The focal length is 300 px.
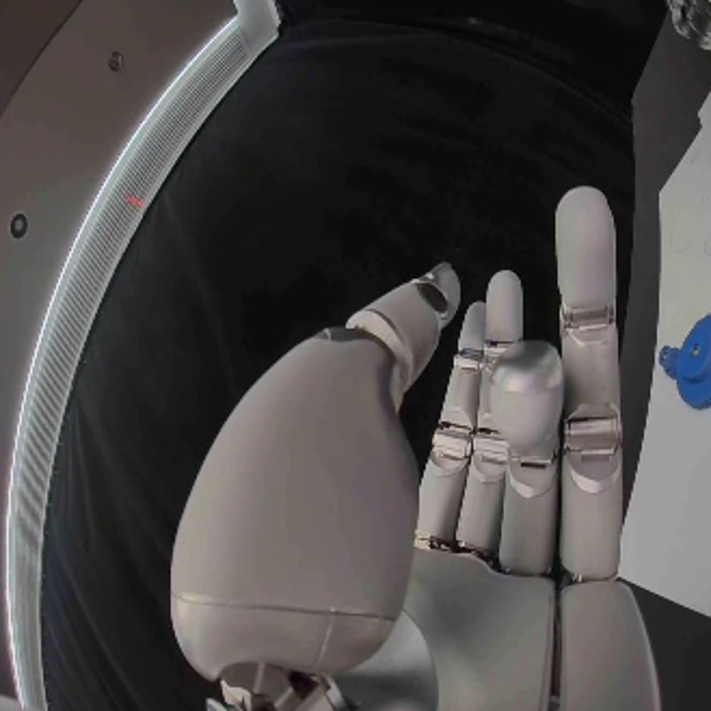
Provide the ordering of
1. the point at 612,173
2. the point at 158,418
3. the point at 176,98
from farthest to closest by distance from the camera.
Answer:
1. the point at 176,98
2. the point at 158,418
3. the point at 612,173

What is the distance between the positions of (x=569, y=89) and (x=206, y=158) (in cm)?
136.4

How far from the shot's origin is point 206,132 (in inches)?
45.15

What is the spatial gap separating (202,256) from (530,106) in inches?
42.67

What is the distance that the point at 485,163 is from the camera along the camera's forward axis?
0.653m

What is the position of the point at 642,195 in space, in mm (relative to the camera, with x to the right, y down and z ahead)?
(422, -207, 281)

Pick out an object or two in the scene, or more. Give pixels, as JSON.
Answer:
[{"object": "blue gear", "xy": [701, 372]}]

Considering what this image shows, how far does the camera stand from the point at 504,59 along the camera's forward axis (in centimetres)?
73.8

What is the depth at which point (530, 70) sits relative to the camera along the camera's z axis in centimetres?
69.8

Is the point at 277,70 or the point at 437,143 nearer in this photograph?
the point at 437,143

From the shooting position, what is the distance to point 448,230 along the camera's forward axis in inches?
24.94

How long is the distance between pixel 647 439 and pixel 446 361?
392 millimetres

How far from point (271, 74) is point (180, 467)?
4.347 feet

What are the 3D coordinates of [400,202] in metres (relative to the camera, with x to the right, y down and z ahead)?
(0.106, -0.307, 0.691)

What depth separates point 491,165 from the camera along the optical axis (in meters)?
0.646

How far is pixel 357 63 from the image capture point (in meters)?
0.924

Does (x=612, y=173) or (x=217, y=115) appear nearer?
(x=612, y=173)

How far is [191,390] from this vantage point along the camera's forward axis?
2.479 ft
